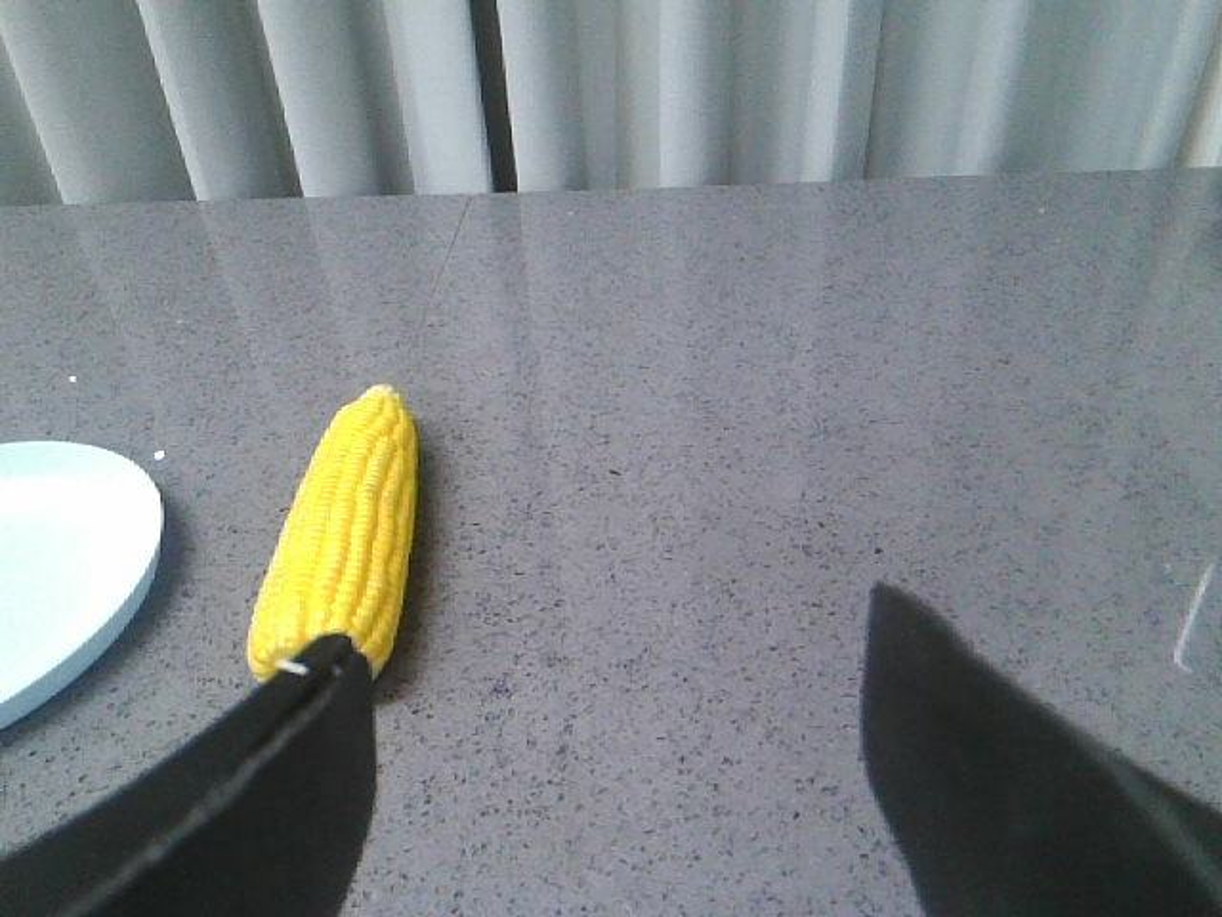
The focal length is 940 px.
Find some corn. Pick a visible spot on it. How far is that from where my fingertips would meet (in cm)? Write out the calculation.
Where the fingertips would meet: pixel (629, 694), depth ≈ 11.7 cm
Corn: pixel (337, 572), depth ≈ 33.9 cm
Ahead = object depth - fingertip depth = 33.9 - 11.7 = 22.2 cm
Right of the fingertips ≈ -9.9 cm
Down from the fingertips ≈ 1.7 cm
Total distance = √(ahead² + right² + down²) = √(22.2² + (-9.9)² + 1.7²) = 24.4 cm
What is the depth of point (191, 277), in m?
0.643
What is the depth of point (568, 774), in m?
0.319
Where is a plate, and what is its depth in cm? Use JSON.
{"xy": [83, 516], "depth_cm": 43.1}
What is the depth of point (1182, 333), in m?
0.527
